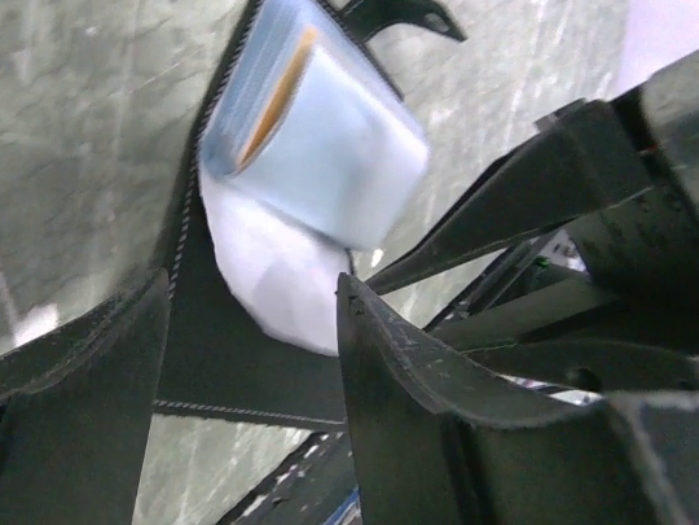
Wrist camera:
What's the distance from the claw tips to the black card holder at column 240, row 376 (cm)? Something like 6.9 cm.
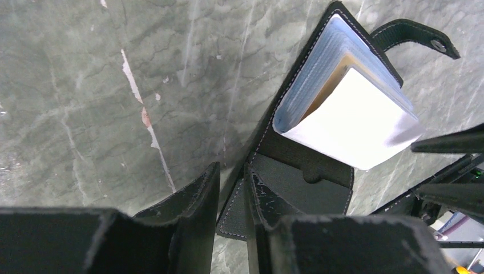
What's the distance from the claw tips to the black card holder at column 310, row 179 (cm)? Something like 6.1 cm.
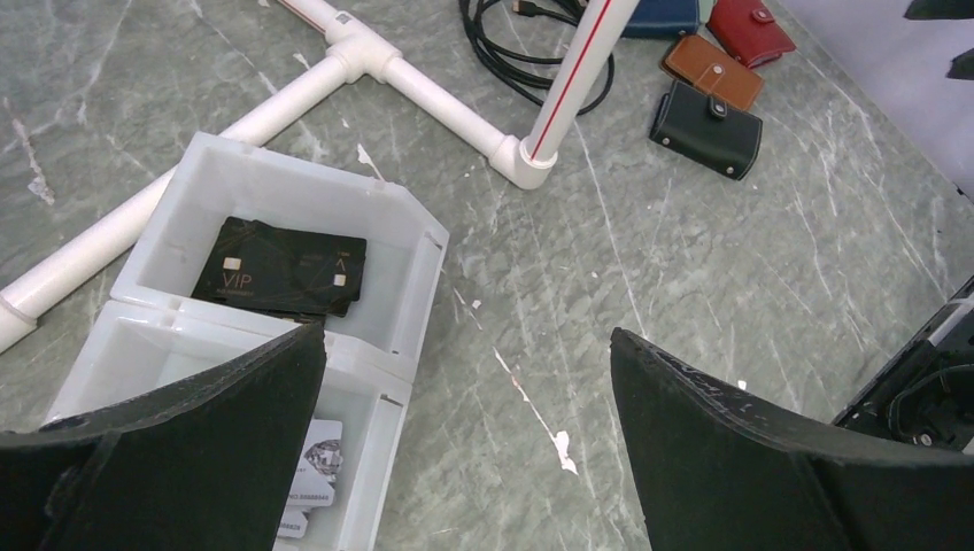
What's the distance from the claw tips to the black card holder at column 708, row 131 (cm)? Something like 44.9 cm.
